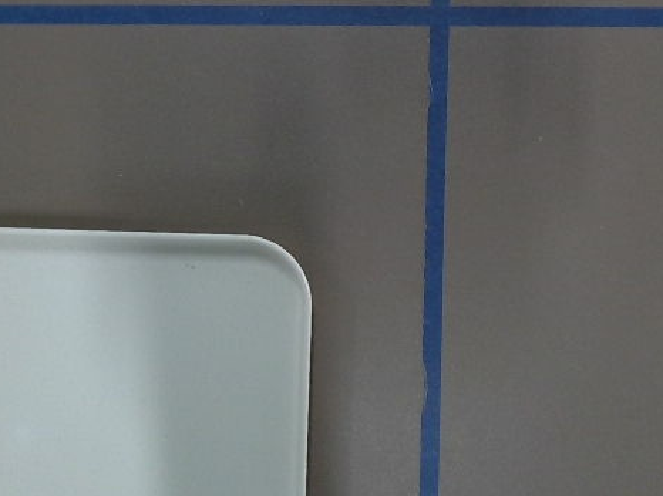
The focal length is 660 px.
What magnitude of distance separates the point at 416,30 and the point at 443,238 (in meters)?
0.11

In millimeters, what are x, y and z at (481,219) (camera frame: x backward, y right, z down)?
(-341, 79, -15)

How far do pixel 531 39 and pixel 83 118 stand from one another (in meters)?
0.24

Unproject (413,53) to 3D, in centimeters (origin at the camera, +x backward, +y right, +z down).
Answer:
(-34.0, 4.3, -10.2)

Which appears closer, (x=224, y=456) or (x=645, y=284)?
(x=645, y=284)

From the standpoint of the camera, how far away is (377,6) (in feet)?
1.12

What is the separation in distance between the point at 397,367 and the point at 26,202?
21.8 centimetres

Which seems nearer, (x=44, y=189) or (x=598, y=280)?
(x=598, y=280)

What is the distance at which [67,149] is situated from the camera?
0.36 m

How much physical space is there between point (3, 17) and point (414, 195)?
0.785 ft

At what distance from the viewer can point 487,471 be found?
0.35m

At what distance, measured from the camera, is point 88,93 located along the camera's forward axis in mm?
357

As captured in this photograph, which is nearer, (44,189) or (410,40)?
(410,40)

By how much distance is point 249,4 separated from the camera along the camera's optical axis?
347mm

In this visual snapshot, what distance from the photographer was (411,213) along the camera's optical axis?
344 millimetres

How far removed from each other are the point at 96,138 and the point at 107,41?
5.2 centimetres

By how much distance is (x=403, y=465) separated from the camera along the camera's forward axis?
35.2 centimetres

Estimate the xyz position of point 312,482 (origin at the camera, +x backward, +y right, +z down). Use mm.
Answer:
(-357, -10, 126)

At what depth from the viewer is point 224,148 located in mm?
352

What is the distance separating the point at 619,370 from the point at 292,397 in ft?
0.57

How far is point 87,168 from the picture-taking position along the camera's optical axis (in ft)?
1.18
